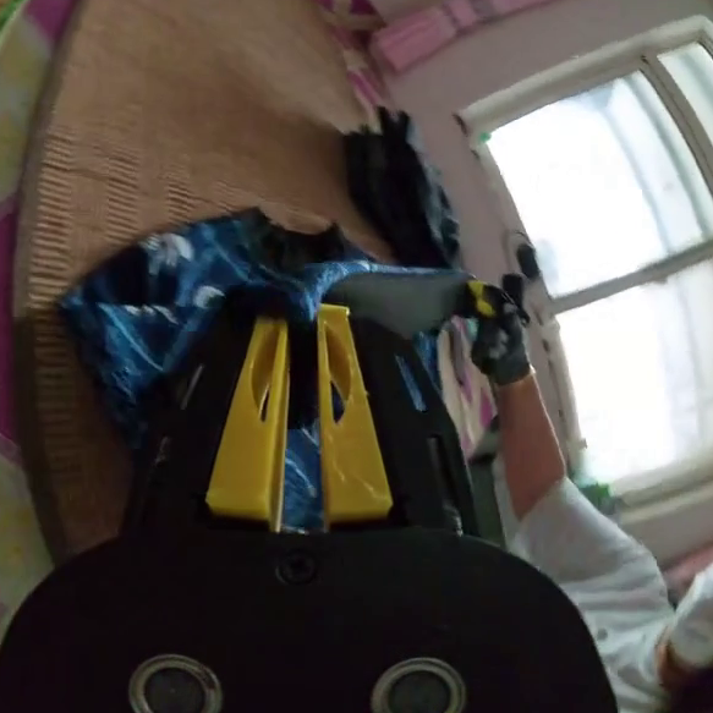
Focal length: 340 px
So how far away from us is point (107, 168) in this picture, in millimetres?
~253 mm
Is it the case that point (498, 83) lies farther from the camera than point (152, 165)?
yep
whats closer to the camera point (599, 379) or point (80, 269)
point (80, 269)
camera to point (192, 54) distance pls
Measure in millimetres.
~385 mm
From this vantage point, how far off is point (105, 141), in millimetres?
~250 mm
